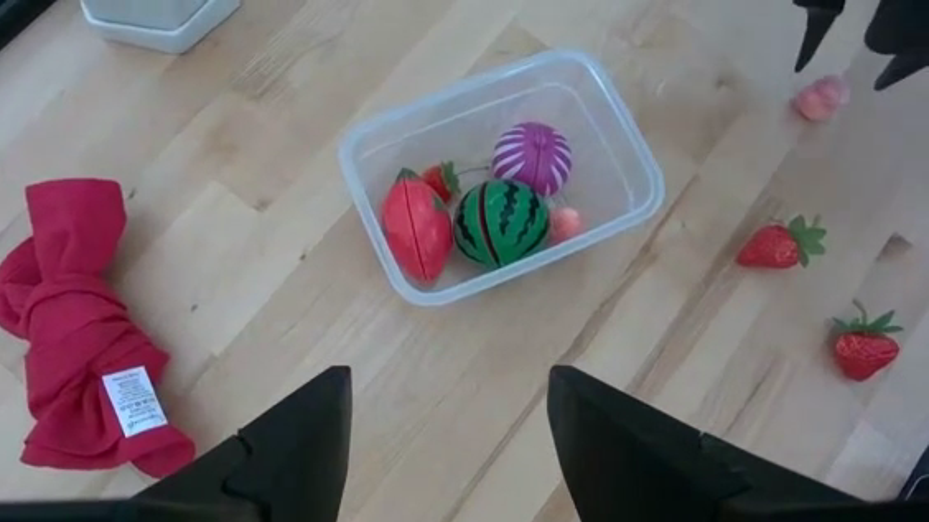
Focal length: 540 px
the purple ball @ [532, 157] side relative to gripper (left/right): right
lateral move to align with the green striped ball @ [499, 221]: 0.05 m right
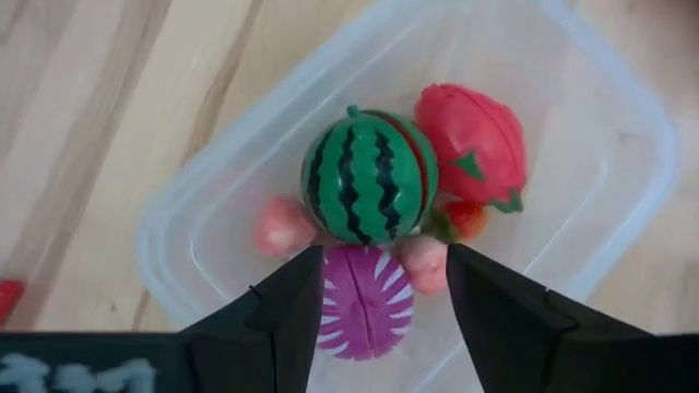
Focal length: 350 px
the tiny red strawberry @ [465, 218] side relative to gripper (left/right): right
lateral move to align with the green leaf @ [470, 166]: 0.04 m right
